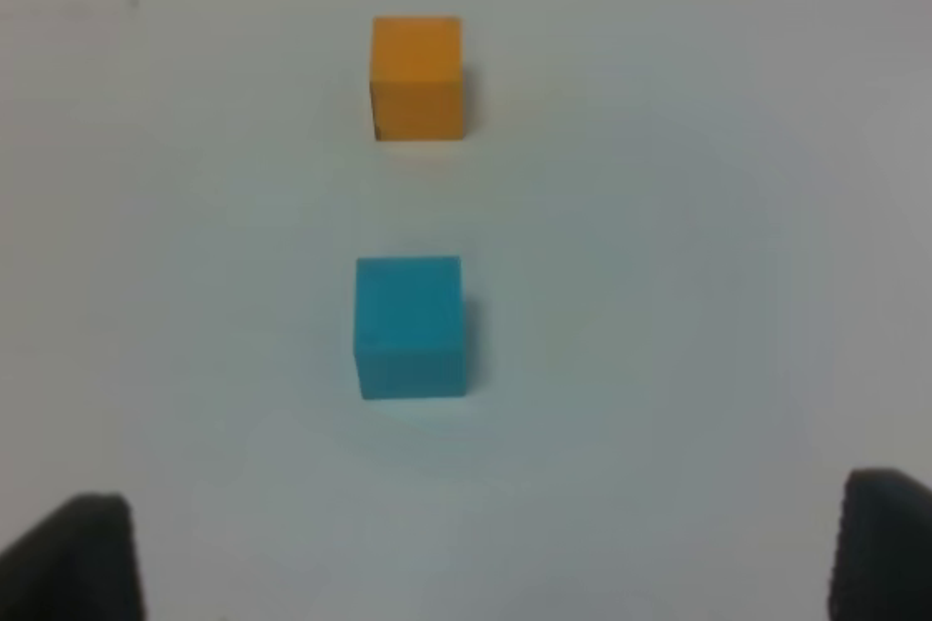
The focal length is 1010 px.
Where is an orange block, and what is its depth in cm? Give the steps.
Position in the image: (415, 74)
Edge pixels: (416, 17), (416, 139)
Span in the image = 139 - 17 = 122 px
Actual span ≈ 5.6 cm
Distance from the camera = focal length * actual span / span in the image = 1010 * 5.6 / 122 = 46.4 cm
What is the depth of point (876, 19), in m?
0.539
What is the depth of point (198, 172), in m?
0.476
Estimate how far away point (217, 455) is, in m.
0.392
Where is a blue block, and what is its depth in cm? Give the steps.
Position in the image: (408, 298)
Edge pixels: (408, 259), (411, 397)
Span in the image = sqrt((411 - 408)^2 + (397 - 259)^2) = 138 px
Actual span ≈ 5.5 cm
Distance from the camera = focal length * actual span / span in the image = 1010 * 5.5 / 138 = 40.3 cm
